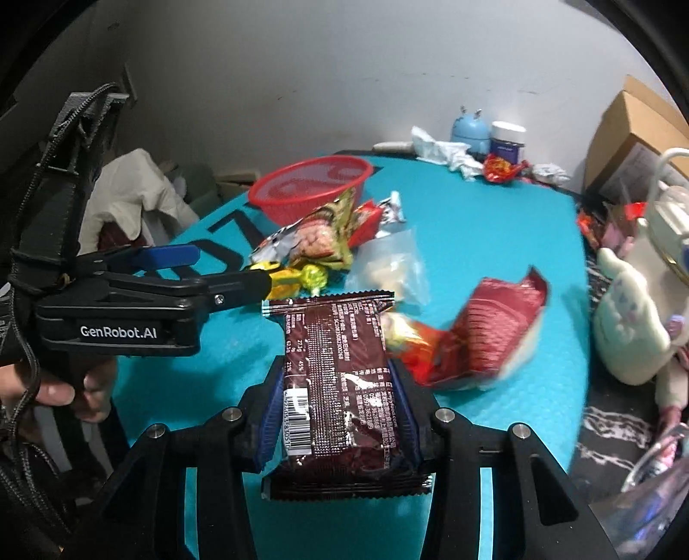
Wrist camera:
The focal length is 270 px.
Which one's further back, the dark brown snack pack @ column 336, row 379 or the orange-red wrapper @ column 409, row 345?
the orange-red wrapper
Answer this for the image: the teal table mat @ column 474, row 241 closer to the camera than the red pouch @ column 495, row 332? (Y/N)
N
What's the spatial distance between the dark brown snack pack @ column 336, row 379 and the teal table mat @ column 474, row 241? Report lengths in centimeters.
24.5 cm
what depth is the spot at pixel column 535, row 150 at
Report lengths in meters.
0.365 m
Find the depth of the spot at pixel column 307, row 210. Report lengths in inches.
11.8 in
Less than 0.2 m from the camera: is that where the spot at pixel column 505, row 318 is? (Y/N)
Y
